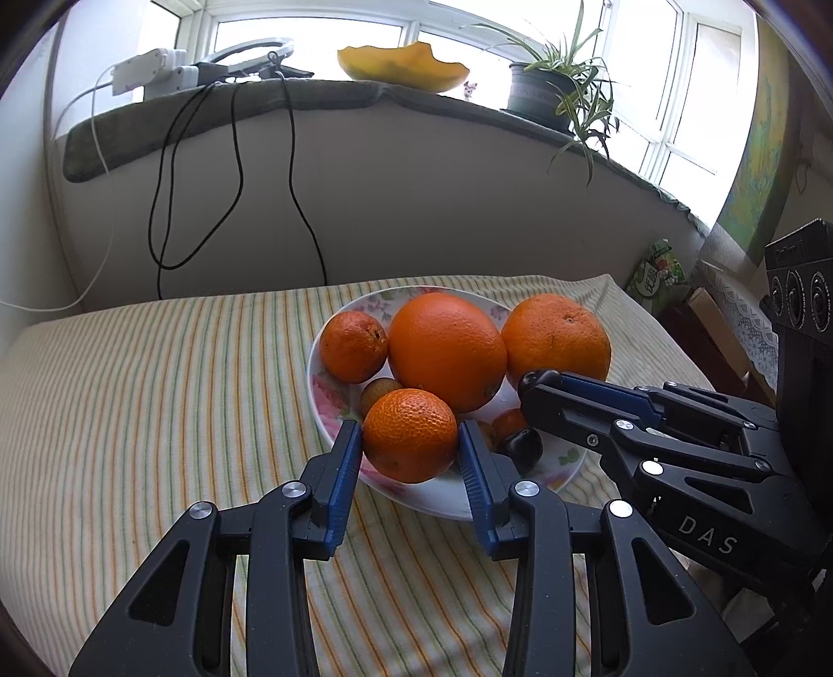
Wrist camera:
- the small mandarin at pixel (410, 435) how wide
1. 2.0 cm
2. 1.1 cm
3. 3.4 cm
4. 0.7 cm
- 3.
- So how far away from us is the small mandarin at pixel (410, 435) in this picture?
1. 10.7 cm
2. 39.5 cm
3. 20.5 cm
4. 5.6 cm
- 1.
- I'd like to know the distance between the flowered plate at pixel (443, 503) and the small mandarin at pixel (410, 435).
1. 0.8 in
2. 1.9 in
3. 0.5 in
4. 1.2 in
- 2.
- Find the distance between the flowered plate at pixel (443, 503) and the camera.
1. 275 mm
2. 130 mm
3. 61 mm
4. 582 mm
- 2.
